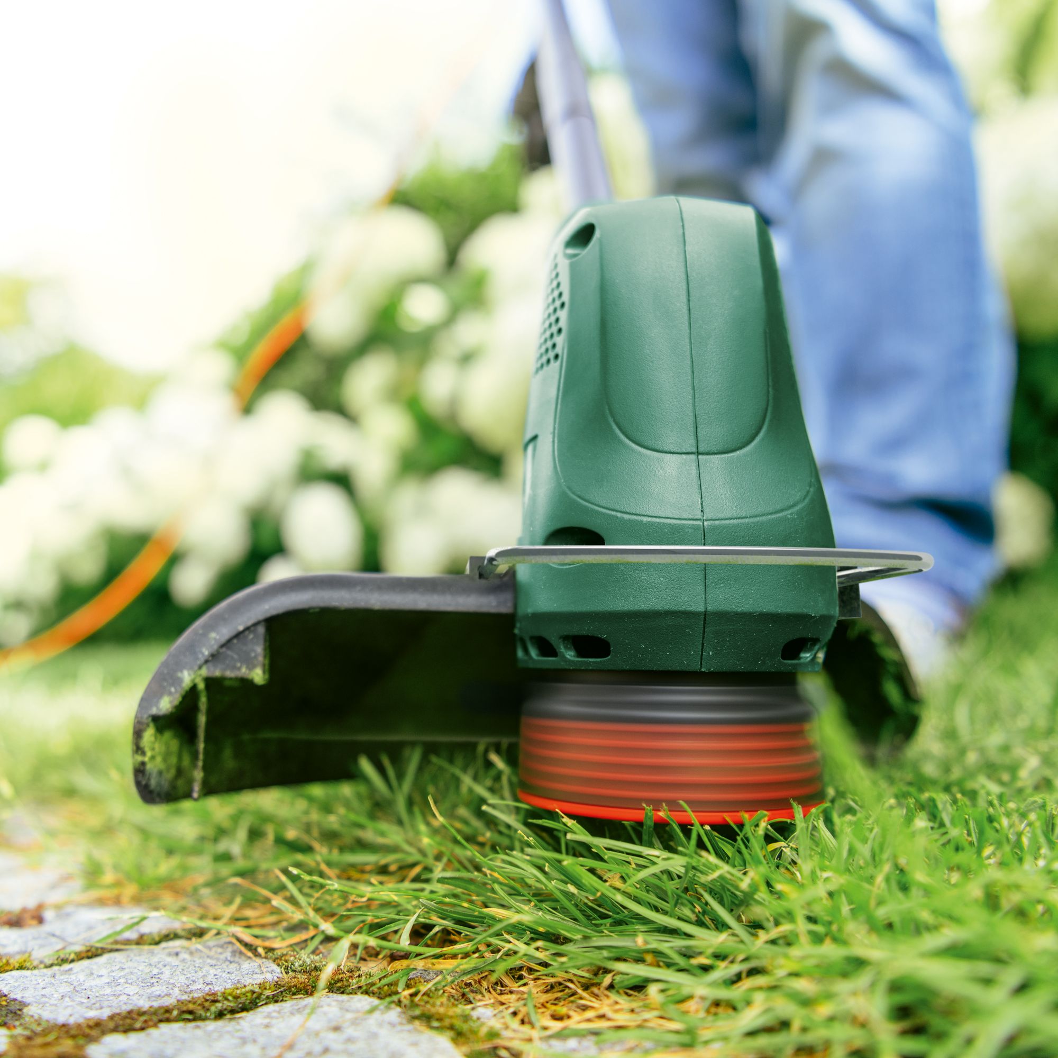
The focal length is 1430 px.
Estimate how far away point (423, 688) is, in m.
0.526
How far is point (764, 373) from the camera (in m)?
0.460
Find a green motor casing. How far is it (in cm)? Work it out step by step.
Position in the image: (668, 448)
Edge pixels: (656, 198), (681, 671)
Size in the image = sqrt((681 - 656)^2 + (671 - 198)^2) = 474 px
Real size: about 15.1 cm
Depth = focal length * real size / size in the image = 1430 * 15.1 / 474 = 45.6 cm
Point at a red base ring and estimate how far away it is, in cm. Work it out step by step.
Position in the image: (658, 818)
Edge pixels: (518, 796), (817, 807)
Size in the image = sqrt((817 - 518)^2 + (807 - 796)^2) = 299 px
Real size: about 9.2 cm
Depth = focal length * real size / size in the image = 1430 * 9.2 / 299 = 44.0 cm
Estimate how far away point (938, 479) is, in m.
0.733
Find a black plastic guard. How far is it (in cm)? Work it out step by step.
Position in the image: (326, 681)
Edge pixels: (132, 735), (513, 630)
Size in the image = sqrt((513 - 132)^2 + (735 - 630)^2) = 395 px
Real size: about 13.9 cm
Depth = focal length * real size / size in the image = 1430 * 13.9 / 395 = 50.3 cm
